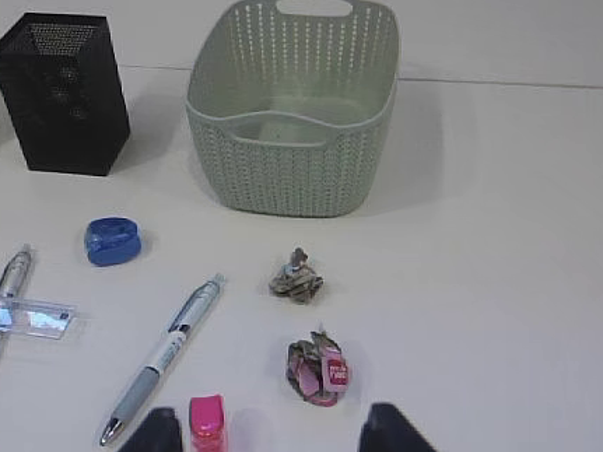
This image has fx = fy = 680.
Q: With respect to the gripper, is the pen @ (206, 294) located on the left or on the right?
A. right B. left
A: B
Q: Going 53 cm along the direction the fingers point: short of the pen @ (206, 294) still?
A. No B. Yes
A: A
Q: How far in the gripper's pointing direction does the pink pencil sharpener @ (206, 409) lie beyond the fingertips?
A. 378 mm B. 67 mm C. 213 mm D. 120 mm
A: C
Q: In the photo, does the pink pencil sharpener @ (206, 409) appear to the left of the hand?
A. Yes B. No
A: A
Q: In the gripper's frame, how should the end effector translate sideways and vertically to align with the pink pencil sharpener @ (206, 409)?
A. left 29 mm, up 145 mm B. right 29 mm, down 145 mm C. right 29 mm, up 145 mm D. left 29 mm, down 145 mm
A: D
